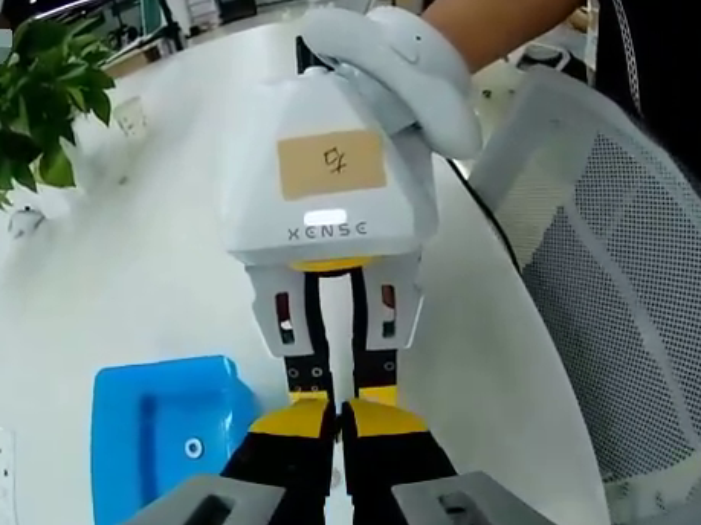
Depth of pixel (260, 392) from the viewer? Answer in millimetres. It's 220 mm away.
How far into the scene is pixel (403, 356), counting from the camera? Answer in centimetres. It's roughly 22.9 cm from the lens.
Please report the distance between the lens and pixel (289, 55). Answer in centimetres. I'd say 72.1 cm.
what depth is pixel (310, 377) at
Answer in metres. Close to 0.158 m.
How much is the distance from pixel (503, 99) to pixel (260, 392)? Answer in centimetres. About 239.9 cm apart.
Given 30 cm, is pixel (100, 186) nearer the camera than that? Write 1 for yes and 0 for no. 0
